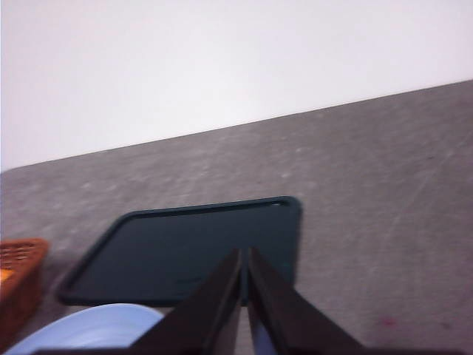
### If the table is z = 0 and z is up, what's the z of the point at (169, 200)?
0.0 in.

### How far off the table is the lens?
9.0 in.

